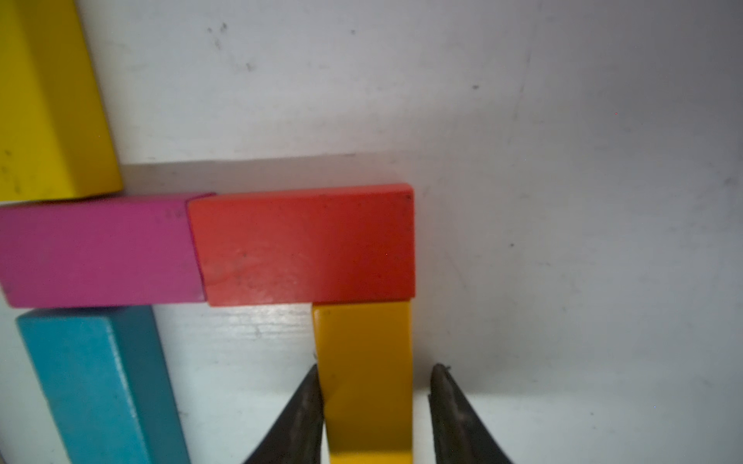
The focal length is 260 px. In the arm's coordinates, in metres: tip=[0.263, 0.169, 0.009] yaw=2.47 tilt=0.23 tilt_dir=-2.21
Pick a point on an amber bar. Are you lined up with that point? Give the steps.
Amber bar: pixel (366, 381)
Going straight down, the gripper lands at: (384, 381)
Error right in the picture ~ -0.007 m
Error up in the picture ~ 0.010 m
Picture right, in the arm's axes = (cos(yaw), sin(yaw)) = (cos(2.47), sin(2.47)) = (-0.783, 0.622)
Picture up, in the arm's axes = (-sin(yaw), cos(yaw)) = (-0.622, -0.783)
Move = error right * picture right + error up * picture up = -0.007 * (-0.783, 0.622) + 0.010 * (-0.622, -0.783) = (-0.001, -0.012) m
New position = tip + move = (0.263, 0.169) + (-0.001, -0.012) = (0.262, 0.157) m
Distance to move = sqrt((-0.001)**2 + (-0.012)**2) = 0.012 m
Lined up (within 0.02 m)? 0.012 < 0.02, so yes
